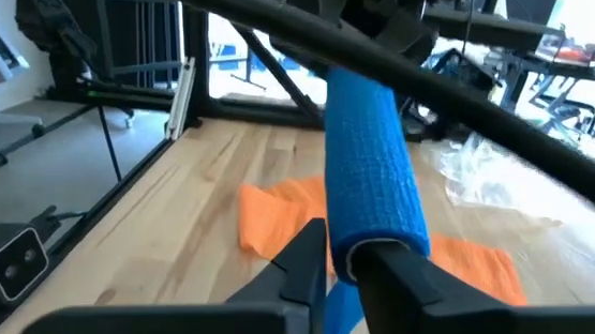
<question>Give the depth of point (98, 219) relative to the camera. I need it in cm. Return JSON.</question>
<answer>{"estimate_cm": 37.0}</answer>
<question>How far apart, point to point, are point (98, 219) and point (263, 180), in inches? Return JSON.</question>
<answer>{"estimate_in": 7.8}</answer>
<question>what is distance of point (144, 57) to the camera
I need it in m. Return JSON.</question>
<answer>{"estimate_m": 2.609}</answer>
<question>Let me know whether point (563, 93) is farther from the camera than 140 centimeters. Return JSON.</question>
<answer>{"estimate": true}</answer>
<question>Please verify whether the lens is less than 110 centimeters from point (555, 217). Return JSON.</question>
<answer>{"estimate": true}</answer>
